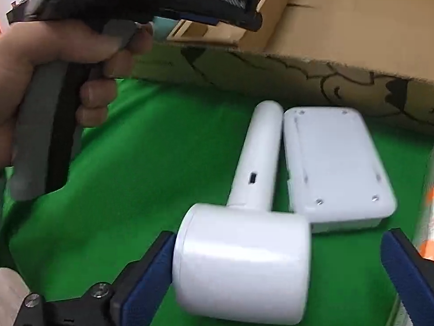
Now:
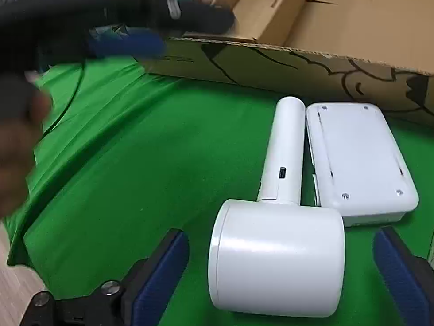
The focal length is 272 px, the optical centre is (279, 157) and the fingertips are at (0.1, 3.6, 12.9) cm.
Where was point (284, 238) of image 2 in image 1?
[250, 244]
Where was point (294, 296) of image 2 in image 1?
[262, 302]
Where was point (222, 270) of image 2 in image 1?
[187, 275]
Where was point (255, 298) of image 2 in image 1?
[224, 304]
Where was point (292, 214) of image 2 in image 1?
[258, 220]
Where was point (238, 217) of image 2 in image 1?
[203, 222]
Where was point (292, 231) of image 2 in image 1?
[258, 237]
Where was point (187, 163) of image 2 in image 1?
[165, 167]
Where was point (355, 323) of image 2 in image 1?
out of view
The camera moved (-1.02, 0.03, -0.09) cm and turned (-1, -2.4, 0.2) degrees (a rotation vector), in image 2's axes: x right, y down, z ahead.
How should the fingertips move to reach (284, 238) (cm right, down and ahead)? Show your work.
In image 1: (250, 244)
Lens distortion: small
Without the rotation = (250, 244) rotated by (1, 2.4, -0.2) degrees = (262, 239)
Shift in x = 262 − 284 = -22 px
Pixels from centre = 262 − 279 = -17 px
Depth = (focal length × move right − pixels from centre × move ahead) ÷ shift = (272 × (-1.02) − (-17) × (-0.09)) ÷ (-22) = (-277.44 − 1.53) ÷ (-22) = -278.97 ÷ (-22) = 12.7 cm
Right of the camera = (x − centre x) × depth ÷ focal length = (284 − 279) × 12.7 ÷ 272 = 0.2 cm
Down from the camera = (y − centre y) × depth ÷ focal length = (238 − 157) × 12.7 ÷ 272 = 3.8 cm
From the fingertips = (right, down, depth) − fingertips = (0.2, 3.8, 12.7) − (0.1, 3.6, 12.9) = (0.1, 0.2, -0.2) cm
Between the fingers? yes
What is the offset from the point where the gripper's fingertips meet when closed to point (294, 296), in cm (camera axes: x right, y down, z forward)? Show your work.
In image 1: (262, 302)
Lens distortion: too large to triangulate
Estimated depth ≈ 12.2 cm
Right of the camera ≈ 0.8 cm
Down from the camera ≈ 6.8 cm
From the fingertips = (right, down, depth) − fingertips = (0.8, 6.8, 12.2) − (0.1, 3.6, 12.9) = (0.7, 3.2, -0.7) cm
Between the fingers? no
